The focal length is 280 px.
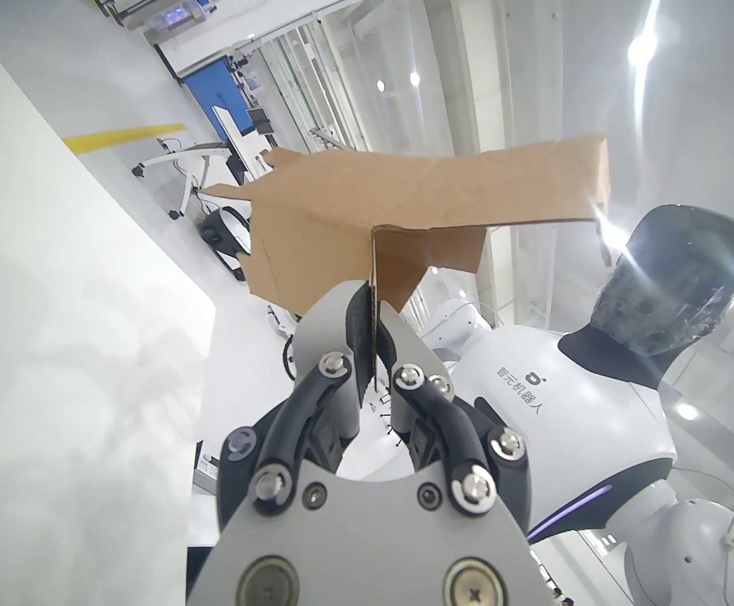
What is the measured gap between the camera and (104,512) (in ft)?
0.770

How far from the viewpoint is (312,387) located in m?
0.081

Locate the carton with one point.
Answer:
[401, 195]

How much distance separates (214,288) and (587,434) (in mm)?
2535

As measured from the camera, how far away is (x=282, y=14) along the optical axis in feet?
12.619

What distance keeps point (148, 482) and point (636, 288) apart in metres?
0.674

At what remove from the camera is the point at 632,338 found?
0.374m

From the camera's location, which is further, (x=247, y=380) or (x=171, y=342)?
(x=247, y=380)

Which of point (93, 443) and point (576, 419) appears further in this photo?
point (576, 419)

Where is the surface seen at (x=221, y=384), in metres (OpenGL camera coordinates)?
(-0.982, -0.527, -1.729)

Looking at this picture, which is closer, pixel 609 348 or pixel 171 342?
pixel 609 348

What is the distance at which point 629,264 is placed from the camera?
1.260 ft

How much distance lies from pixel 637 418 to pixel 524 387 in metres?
0.141

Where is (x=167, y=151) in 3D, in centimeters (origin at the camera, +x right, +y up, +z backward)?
(-207.2, 151.9, -261.6)

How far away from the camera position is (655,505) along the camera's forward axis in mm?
282

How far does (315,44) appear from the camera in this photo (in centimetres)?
472.4

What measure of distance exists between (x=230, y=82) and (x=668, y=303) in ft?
20.255

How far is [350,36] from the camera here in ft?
15.603
